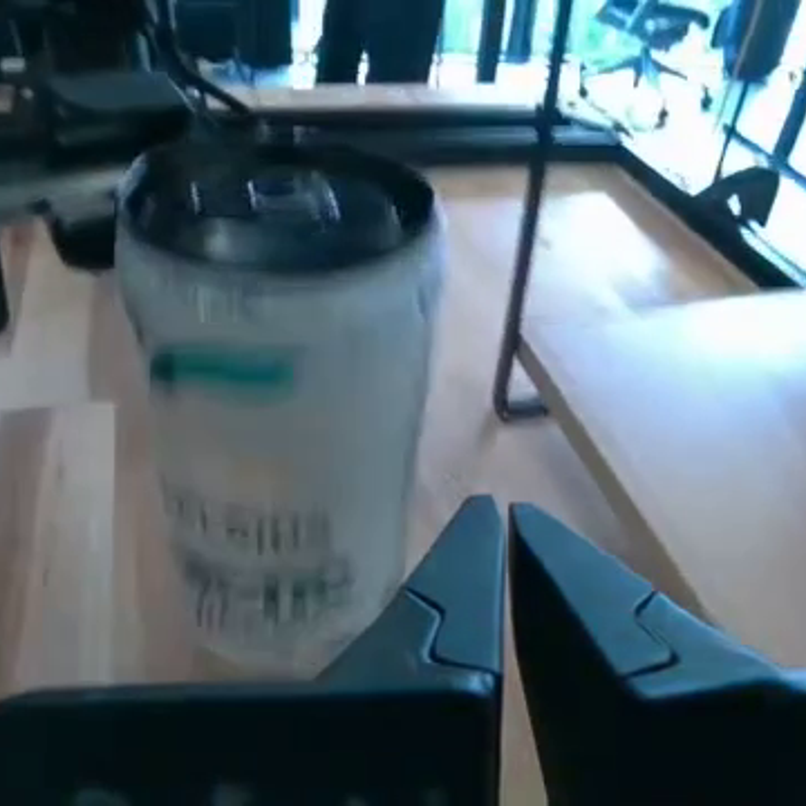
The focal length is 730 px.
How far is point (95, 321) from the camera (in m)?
0.352
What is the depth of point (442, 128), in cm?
57.6
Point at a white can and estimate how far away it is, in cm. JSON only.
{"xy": [280, 294], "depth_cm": 12.5}
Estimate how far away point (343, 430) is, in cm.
14.8
